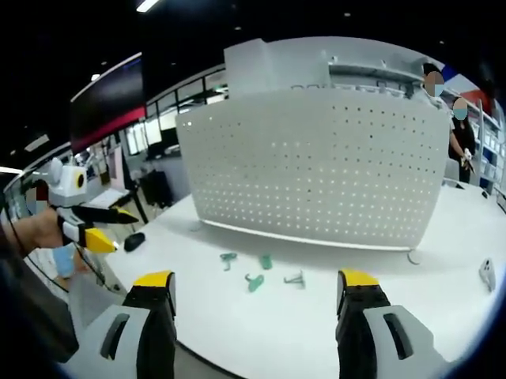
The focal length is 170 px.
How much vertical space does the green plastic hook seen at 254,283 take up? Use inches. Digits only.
0.7
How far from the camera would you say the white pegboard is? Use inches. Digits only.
12.8
